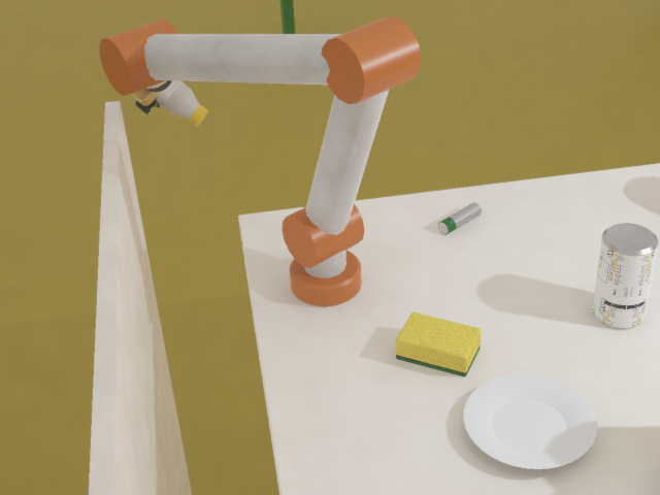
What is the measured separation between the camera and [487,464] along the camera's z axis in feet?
3.705

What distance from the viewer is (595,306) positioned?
1308 millimetres

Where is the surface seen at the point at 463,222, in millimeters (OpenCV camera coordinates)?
(192, -36, 1484)

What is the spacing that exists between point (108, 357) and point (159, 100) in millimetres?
626

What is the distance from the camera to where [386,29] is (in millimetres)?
1092

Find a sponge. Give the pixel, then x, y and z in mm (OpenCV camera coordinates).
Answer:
(438, 343), at (131, 116, 1243)

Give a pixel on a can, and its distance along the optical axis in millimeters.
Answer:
(624, 275), 1247 millimeters

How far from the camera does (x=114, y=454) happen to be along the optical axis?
900mm

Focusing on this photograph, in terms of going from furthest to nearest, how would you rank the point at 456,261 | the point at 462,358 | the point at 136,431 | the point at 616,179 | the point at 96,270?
the point at 96,270 → the point at 616,179 → the point at 456,261 → the point at 462,358 → the point at 136,431

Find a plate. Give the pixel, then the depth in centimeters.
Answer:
(530, 421), 117.3 centimeters

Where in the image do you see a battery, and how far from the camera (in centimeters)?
[459,219], 147.9 centimeters

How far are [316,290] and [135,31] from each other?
395 mm

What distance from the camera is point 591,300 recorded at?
1347 millimetres

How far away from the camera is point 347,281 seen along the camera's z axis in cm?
134.8

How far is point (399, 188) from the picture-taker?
2987 millimetres

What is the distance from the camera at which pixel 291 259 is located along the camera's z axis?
1.449m

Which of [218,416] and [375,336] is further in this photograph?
[218,416]

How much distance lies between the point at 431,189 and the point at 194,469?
118.5cm

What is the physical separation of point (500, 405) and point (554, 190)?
0.477 m

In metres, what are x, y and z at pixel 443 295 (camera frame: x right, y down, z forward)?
(0.151, 0.064, 1.369)
